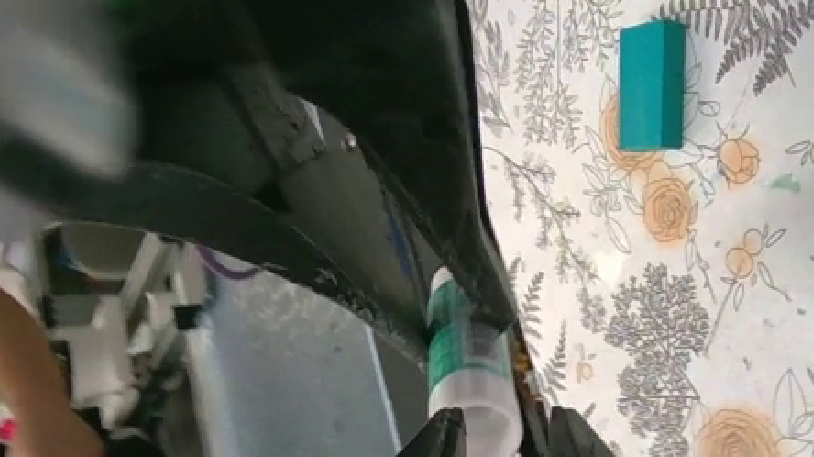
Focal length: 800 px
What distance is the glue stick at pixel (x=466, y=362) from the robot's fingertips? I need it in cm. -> about 3cm
